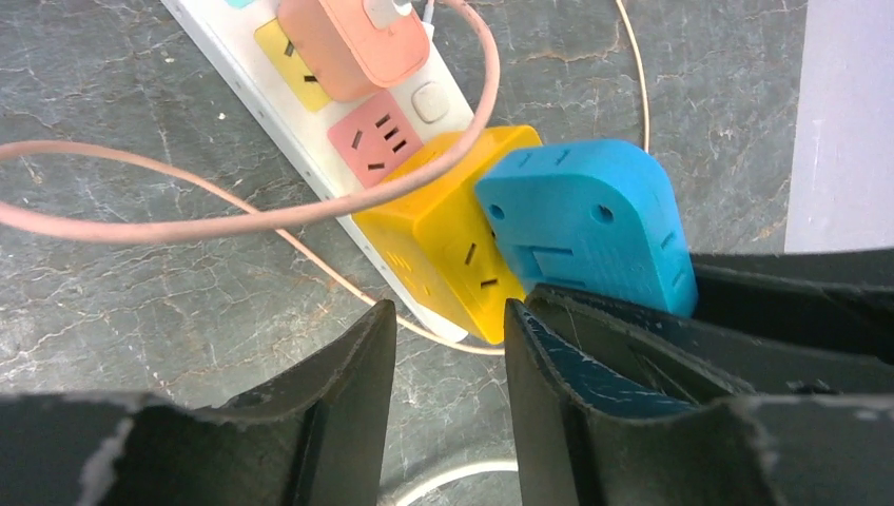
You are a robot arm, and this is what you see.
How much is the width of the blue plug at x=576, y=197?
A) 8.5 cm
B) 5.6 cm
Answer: B) 5.6 cm
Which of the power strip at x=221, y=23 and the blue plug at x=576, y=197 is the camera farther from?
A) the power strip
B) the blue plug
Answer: A) the power strip
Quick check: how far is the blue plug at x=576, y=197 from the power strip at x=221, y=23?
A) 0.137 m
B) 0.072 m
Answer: A) 0.137 m
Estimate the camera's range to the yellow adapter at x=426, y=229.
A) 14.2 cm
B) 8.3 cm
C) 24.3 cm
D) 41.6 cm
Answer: A) 14.2 cm
